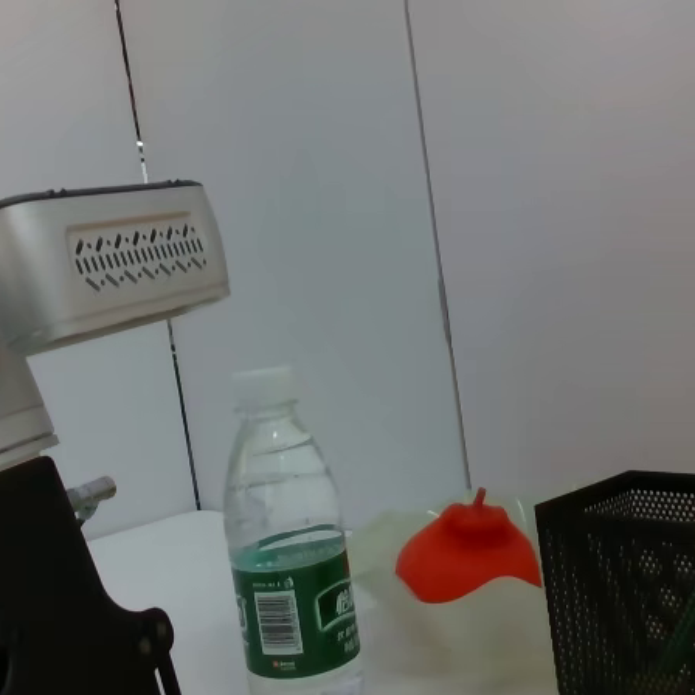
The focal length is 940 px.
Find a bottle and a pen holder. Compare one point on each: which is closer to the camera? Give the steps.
Bottle: pixel (287, 546), depth ≈ 45.5 cm
Pen holder: pixel (669, 580), depth ≈ 34.7 cm
Compare the depths: 34.7 < 45.5
Closer to the camera: pen holder
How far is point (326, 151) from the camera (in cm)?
78.5
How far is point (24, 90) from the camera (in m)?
0.93
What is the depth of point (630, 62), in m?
0.57
